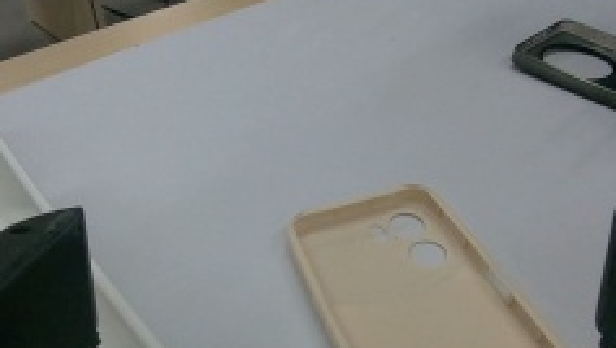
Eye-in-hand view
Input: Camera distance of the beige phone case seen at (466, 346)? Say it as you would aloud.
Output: twenty-three centimetres
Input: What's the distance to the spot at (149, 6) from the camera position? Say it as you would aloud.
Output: two hundred eighteen centimetres
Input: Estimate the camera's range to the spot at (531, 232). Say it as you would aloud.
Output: twenty-nine centimetres
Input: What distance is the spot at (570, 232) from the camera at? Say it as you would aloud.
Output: twenty-nine centimetres
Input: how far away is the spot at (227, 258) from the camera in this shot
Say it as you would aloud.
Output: twenty-seven centimetres
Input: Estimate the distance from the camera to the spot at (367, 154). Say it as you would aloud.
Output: thirty-four centimetres
